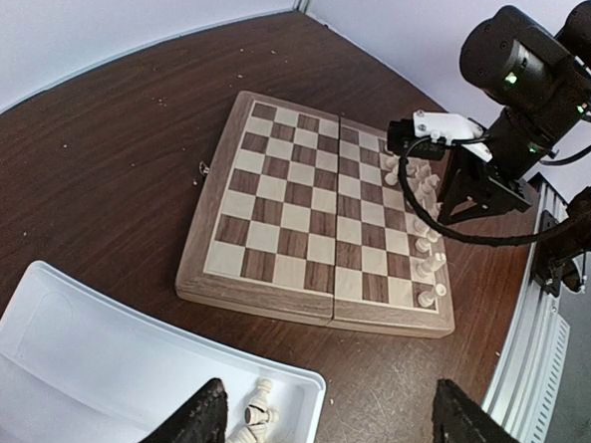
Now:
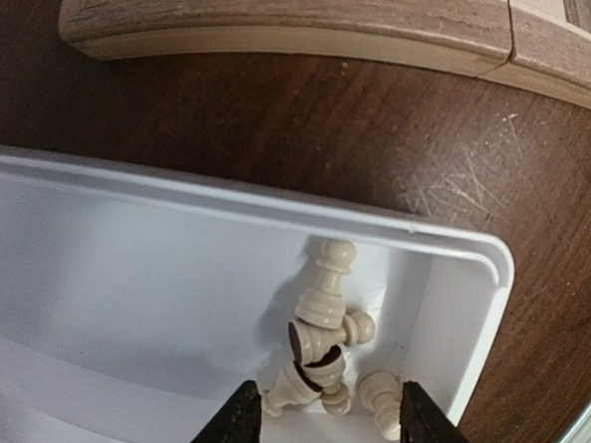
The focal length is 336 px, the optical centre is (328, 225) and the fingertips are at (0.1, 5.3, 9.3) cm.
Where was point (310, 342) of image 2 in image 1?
[254, 414]
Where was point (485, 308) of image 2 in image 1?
[316, 399]
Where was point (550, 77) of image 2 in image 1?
[353, 323]
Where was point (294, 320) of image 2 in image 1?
[248, 406]
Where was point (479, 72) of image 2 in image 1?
[324, 324]
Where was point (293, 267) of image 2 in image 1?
[249, 388]
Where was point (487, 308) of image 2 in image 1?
[316, 400]
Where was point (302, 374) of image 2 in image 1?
[249, 429]
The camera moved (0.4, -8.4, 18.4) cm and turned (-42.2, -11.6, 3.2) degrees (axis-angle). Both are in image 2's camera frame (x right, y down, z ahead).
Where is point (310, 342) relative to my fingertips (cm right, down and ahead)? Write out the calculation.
Match in image 1: (254, 414)
Lens distortion: too large to triangulate
Estimated depth: about 10.1 cm
Right of the camera: about -0.6 cm
Down from the camera: about 3.7 cm
Offset = (right, down, depth) - fingertips = (-0.6, 3.7, 10.1) - (0.1, 5.3, 9.3) = (-0.7, -1.6, 0.8) cm
Between the fingers? maybe
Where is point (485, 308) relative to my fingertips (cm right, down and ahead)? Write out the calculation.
Match in image 1: (316, 399)
Lens distortion: too large to triangulate
Estimated depth: about 8.2 cm
Right of the camera: about 4.2 cm
Down from the camera: about 2.2 cm
Offset = (right, down, depth) - fingertips = (4.2, 2.2, 8.2) - (0.1, 5.3, 9.3) = (4.1, -3.1, -1.1) cm
Between the fingers? no
